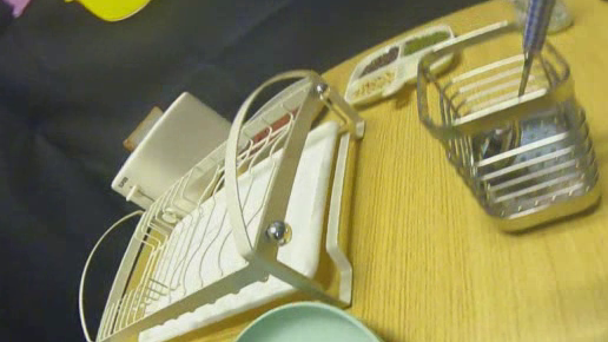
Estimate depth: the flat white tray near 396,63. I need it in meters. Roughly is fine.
0.52 meters
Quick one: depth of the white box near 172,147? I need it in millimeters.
625 millimeters
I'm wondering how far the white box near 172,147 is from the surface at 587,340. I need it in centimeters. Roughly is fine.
63 centimeters
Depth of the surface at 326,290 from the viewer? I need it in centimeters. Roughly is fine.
29 centimeters
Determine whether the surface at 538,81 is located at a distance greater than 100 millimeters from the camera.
yes
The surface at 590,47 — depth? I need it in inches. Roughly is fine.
12 inches
